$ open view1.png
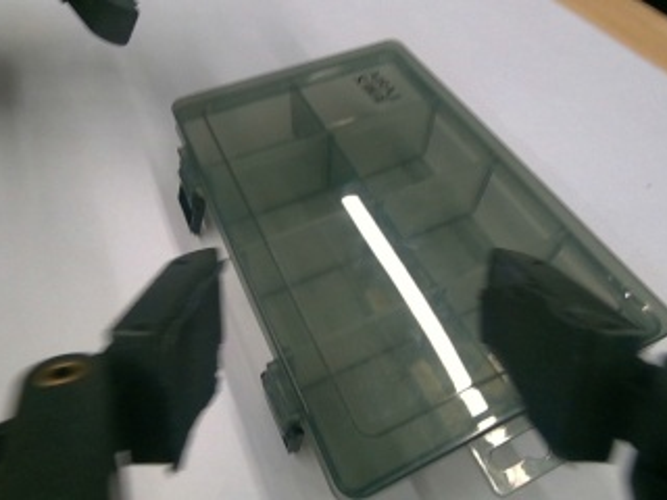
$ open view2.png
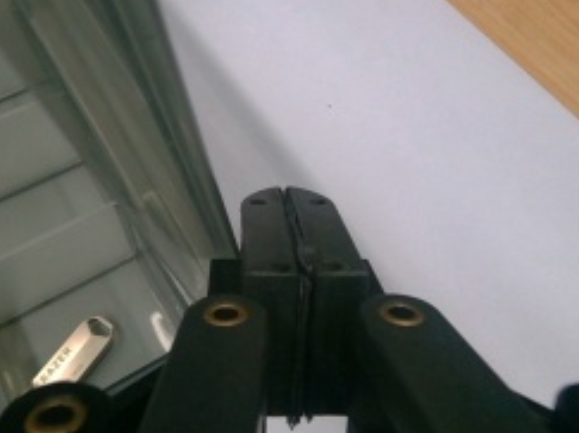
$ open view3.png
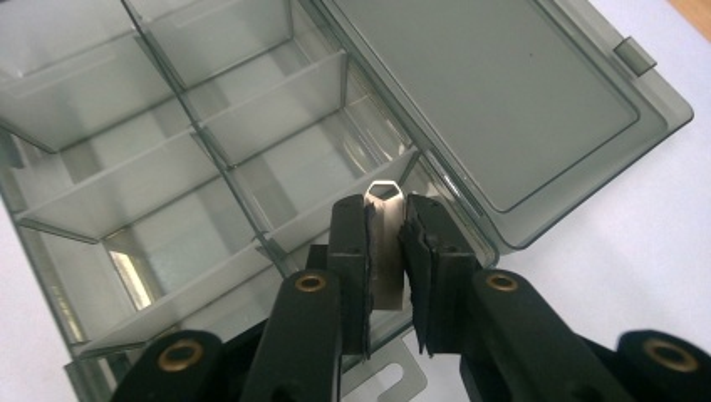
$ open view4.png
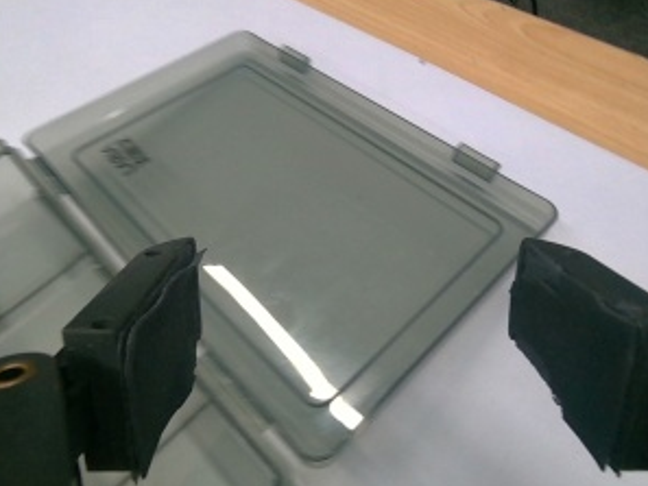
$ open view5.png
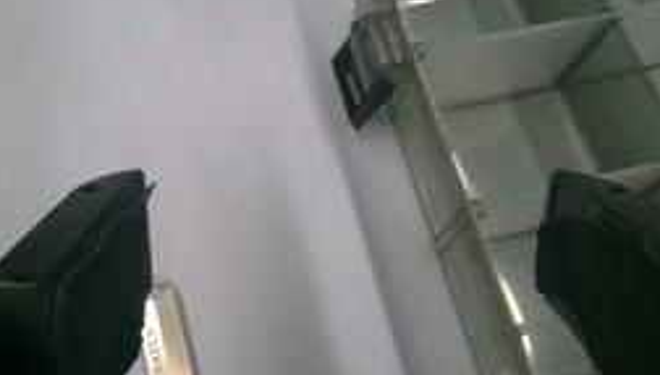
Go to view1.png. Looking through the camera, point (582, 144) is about 11.1 in away.
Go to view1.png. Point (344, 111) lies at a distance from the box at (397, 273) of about 3.8 in.
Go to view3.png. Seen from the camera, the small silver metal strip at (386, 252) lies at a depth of 3.6 in.
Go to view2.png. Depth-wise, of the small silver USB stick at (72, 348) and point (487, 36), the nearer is the small silver USB stick at (72, 348).
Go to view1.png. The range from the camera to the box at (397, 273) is 7.0 in.
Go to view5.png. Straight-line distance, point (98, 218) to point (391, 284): 4.6 in.
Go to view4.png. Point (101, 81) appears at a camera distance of 11.4 in.
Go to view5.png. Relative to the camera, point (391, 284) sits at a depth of 7.1 in.
